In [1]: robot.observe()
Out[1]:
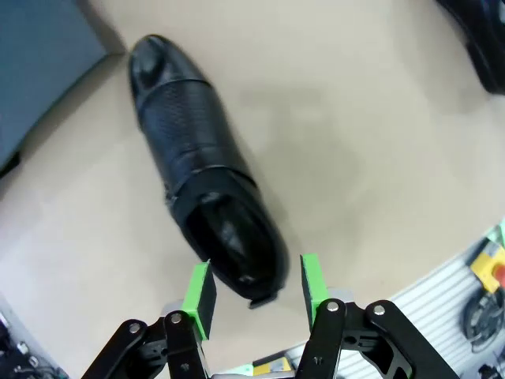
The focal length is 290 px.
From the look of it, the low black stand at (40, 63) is 20.8 centimetres from the camera.
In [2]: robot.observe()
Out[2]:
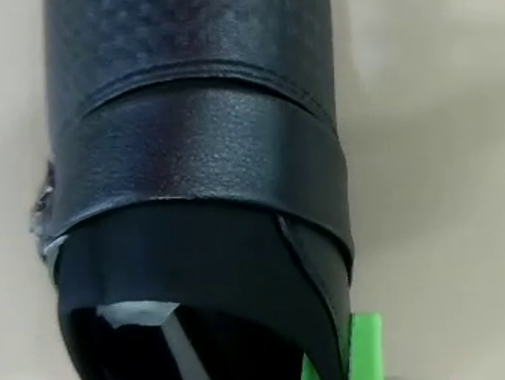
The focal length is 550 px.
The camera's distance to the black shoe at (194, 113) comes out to 11.1 centimetres.
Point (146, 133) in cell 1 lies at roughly 24.8 centimetres from the camera.
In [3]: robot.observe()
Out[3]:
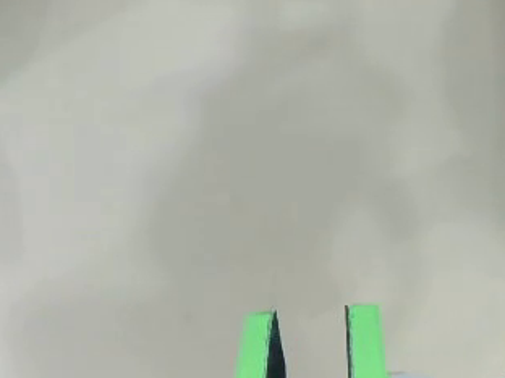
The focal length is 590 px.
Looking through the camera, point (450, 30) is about 31.6 centimetres away.
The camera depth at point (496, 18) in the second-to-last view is 16.3 centimetres.
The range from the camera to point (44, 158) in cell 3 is 33.2 centimetres.
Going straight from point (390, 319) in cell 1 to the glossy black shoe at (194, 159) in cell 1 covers 17.5 centimetres.
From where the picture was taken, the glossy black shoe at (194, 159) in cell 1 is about 21.6 centimetres away.
